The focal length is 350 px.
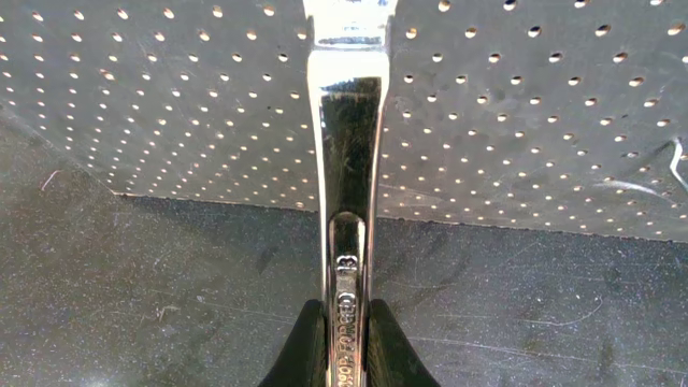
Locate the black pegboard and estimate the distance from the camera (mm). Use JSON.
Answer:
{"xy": [539, 97], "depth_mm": 175}

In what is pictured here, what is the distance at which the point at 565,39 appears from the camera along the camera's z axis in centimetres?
14.7

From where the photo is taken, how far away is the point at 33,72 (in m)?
0.222

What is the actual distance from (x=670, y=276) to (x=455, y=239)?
156 mm

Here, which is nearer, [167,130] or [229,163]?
[167,130]

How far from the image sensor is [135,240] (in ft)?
1.115

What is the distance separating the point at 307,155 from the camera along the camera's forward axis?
9.94 inches

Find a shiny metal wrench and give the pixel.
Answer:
(346,140)

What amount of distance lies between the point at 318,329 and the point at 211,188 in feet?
0.879

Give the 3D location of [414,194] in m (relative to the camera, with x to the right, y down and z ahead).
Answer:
(0.061, 0.000, 0.273)

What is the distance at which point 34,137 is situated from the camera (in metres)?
0.423

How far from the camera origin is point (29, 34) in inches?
7.66

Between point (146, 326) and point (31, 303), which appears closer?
point (146, 326)

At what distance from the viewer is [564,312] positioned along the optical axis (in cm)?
25.9

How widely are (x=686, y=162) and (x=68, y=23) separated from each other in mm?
349

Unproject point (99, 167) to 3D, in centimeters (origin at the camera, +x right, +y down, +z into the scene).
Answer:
(-22.2, -2.6, 32.3)

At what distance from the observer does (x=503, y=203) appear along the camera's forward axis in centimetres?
26.4

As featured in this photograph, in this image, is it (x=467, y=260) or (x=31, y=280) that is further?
(x=31, y=280)

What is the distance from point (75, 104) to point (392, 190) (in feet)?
0.784
